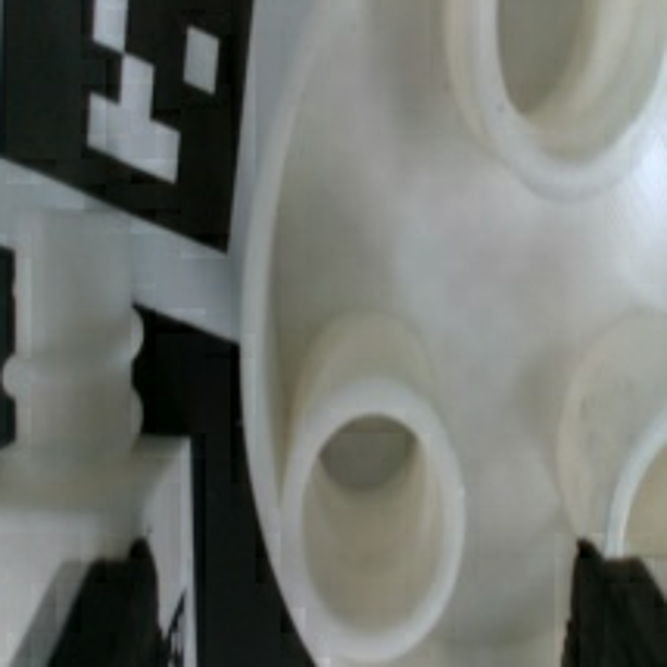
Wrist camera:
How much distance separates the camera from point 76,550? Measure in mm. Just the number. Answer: 84
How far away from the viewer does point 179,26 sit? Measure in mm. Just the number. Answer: 99
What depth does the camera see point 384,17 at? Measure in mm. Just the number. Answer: 95
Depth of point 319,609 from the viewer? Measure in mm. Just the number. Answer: 90
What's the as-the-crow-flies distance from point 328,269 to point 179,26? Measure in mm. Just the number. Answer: 41
